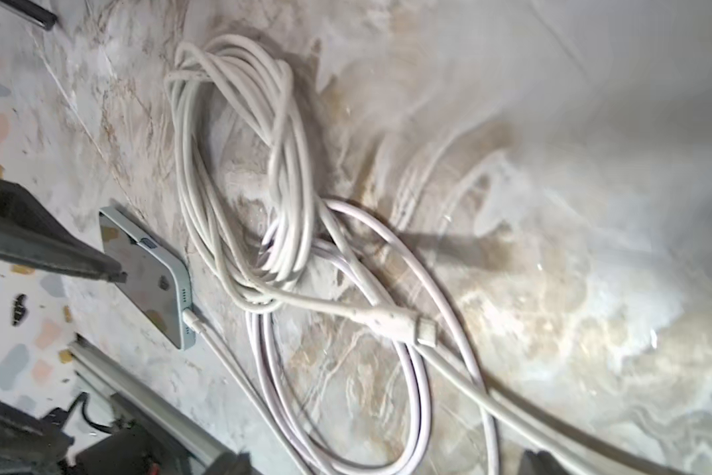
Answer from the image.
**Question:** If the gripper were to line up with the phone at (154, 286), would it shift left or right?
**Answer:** Left.

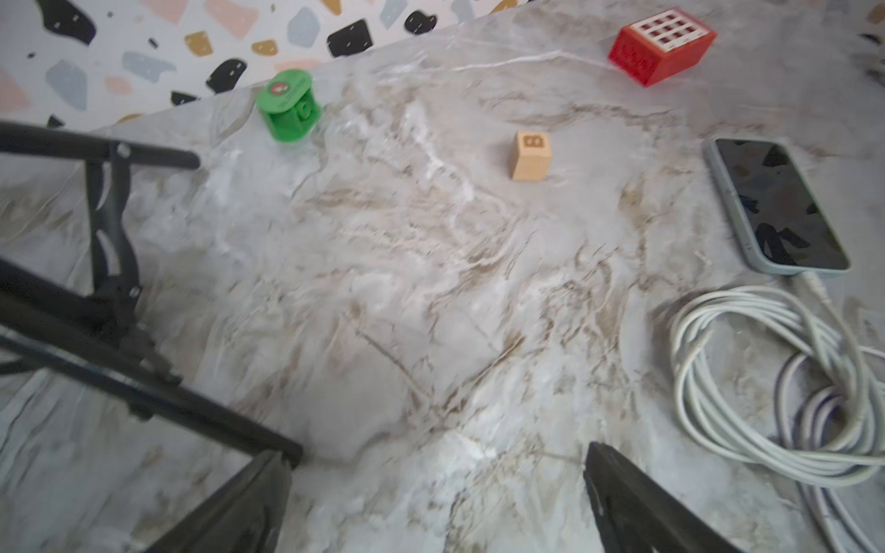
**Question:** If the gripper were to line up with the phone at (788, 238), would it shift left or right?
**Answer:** Right.

